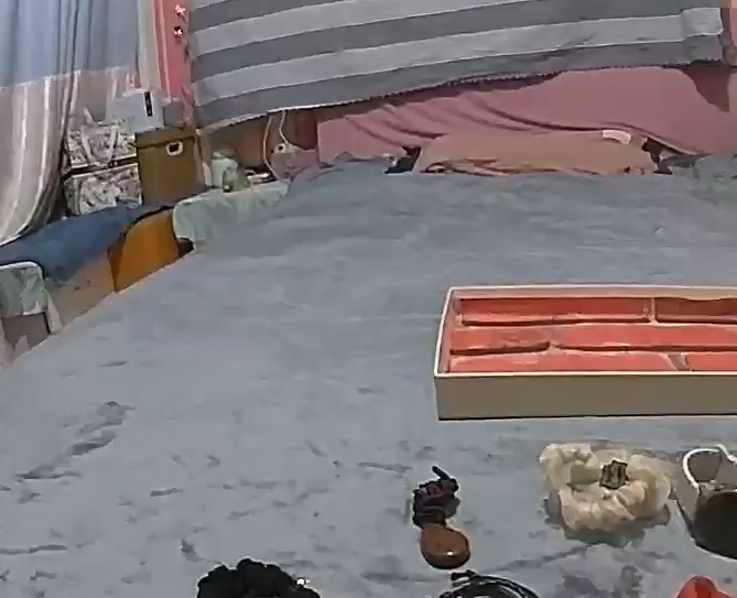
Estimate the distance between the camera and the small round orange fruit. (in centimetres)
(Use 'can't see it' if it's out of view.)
can't see it
